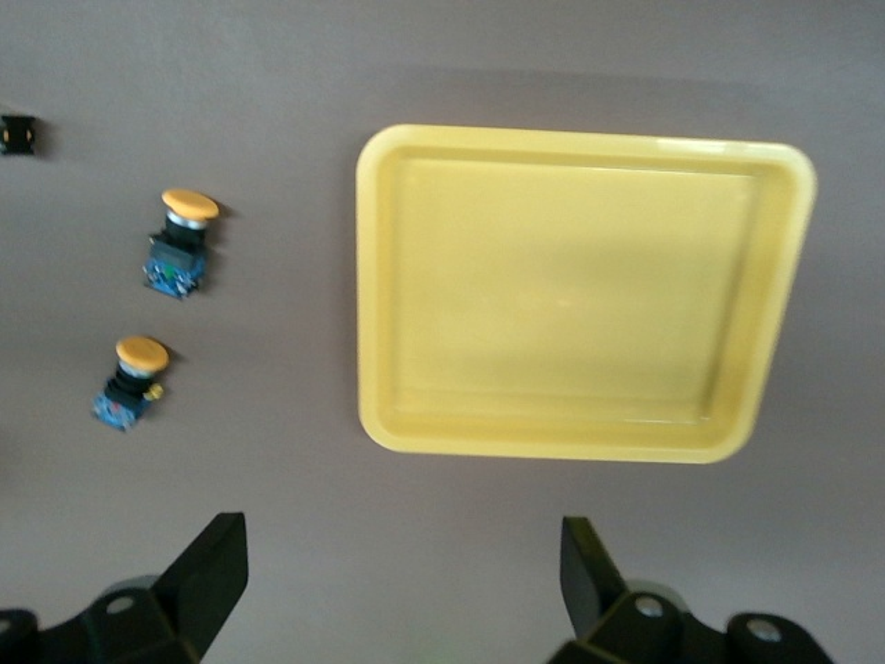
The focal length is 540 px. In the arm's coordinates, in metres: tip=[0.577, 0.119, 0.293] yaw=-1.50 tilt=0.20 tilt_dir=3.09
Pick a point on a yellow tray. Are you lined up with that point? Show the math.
Yellow tray: pixel (573, 293)
Where the gripper would land: (437, 295)
Error right in the picture ≈ 0.112 m
Error up in the picture ≈ 0.000 m
Picture right, in the arm's axes = (cos(yaw), sin(yaw)) = (cos(-1.50), sin(-1.50)) = (0.071, -0.997)
Picture up, in the arm's axes = (-sin(yaw), cos(yaw)) = (0.997, 0.071)
Move = error right * picture right + error up * picture up = 0.112 * (0.071, -0.997) + 0.000 * (0.997, 0.071) = (0.008, -0.112) m
Goal = tip + move = (0.577, 0.119) + (0.008, -0.112) = (0.585, 0.007) m
Distance to move = sqrt(0.008^2 + (-0.112)^2) = 0.112 m
Lined up (within 0.02 m)? 0.112 >= 0.02, so no
